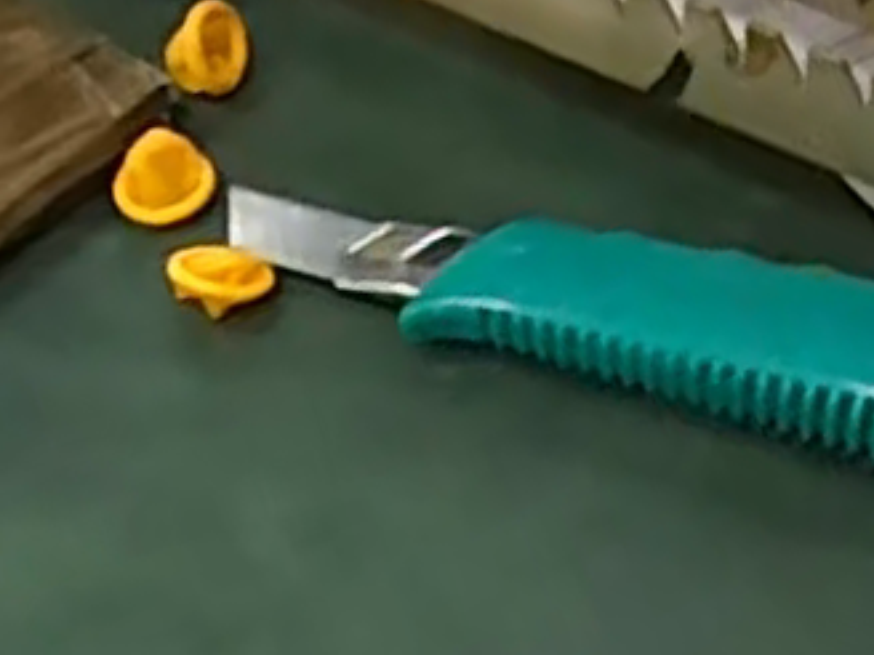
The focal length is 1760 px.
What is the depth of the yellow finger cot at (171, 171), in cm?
37.3
